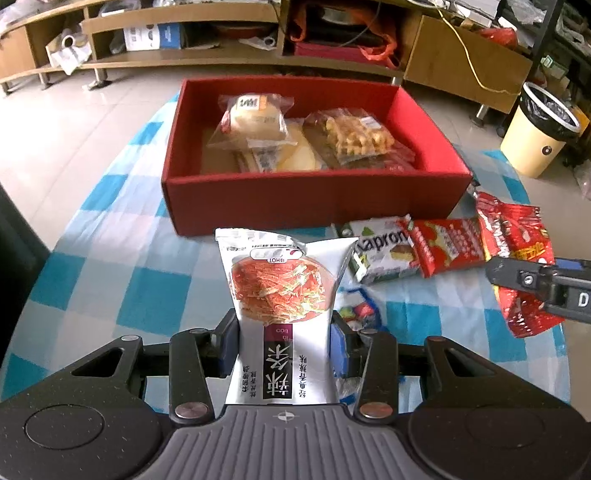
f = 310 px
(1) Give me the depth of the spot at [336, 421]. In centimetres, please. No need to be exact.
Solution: 6
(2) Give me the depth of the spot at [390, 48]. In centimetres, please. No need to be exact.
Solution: 81
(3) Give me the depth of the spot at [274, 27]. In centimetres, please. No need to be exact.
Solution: 89
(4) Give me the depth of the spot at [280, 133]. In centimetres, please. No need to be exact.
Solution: 29
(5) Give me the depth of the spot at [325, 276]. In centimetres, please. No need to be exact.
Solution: 13
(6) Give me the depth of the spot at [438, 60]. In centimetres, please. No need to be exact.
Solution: 79
